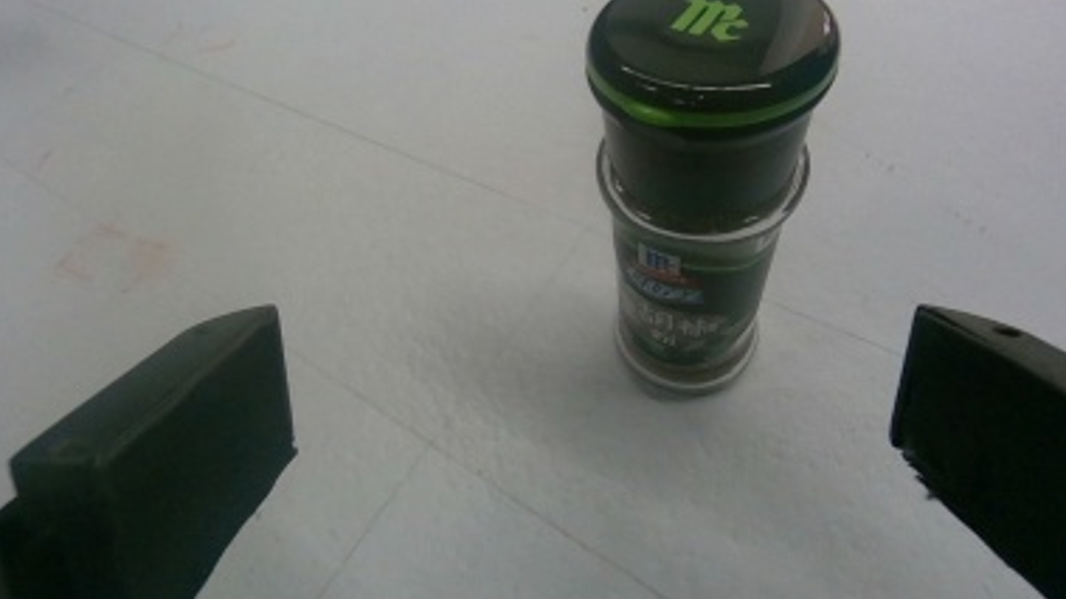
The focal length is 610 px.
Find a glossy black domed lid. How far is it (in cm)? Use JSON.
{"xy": [715, 40], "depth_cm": 9.6}
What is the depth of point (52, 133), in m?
0.309
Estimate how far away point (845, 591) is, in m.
0.147
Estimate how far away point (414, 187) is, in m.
0.245
